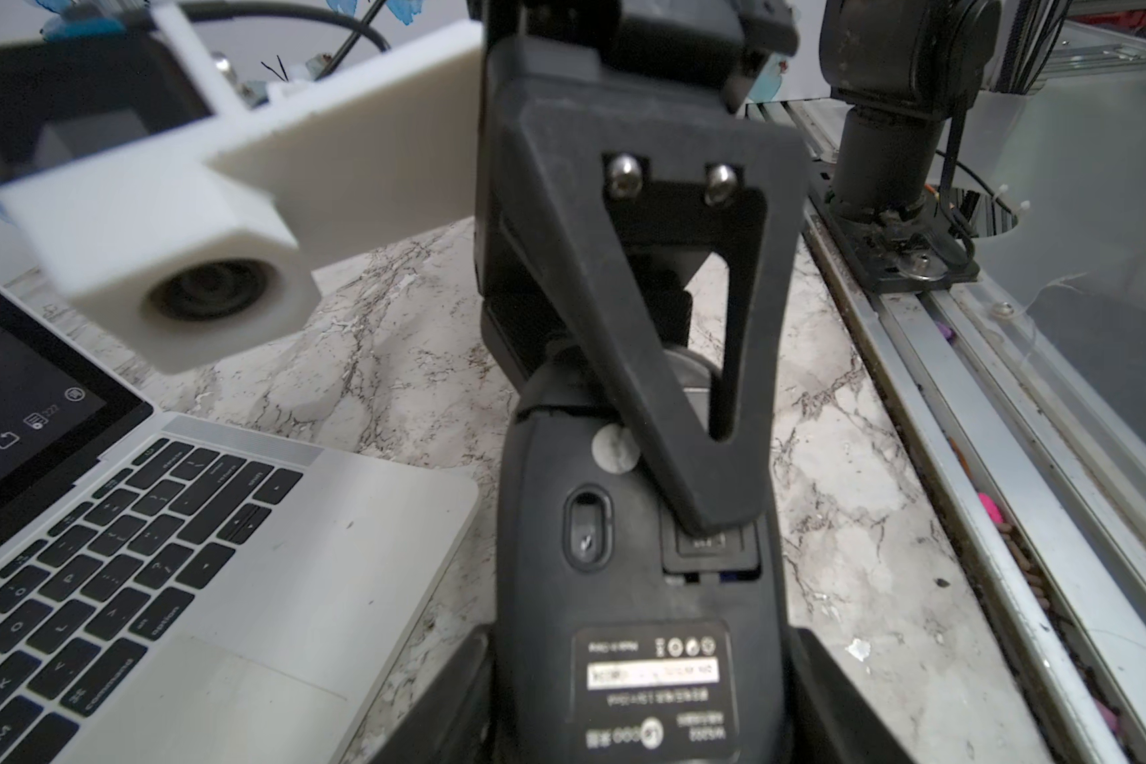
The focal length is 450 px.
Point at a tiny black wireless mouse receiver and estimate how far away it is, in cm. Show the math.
Pixel: (705, 547)
Endpoints: (661, 543), (758, 543)
Apparent size = 758 - 661 = 97 px
True size: about 1.8 cm
Depth = focal length * true size / apparent size = 450 * 1.8 / 97 = 8.4 cm
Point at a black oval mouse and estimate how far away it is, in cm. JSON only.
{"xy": [615, 611], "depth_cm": 7.2}
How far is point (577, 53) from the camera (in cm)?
7.4
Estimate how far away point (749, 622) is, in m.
0.07
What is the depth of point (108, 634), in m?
0.17
